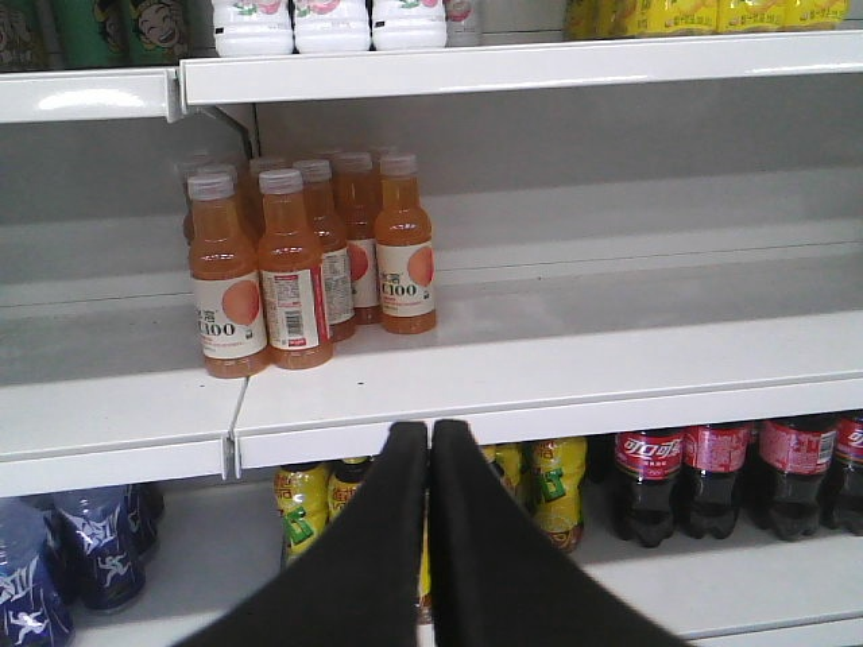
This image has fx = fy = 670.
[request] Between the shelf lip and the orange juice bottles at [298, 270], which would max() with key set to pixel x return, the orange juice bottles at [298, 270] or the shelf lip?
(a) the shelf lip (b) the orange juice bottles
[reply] a
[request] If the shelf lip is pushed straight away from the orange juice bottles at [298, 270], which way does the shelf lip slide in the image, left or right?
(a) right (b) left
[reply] a
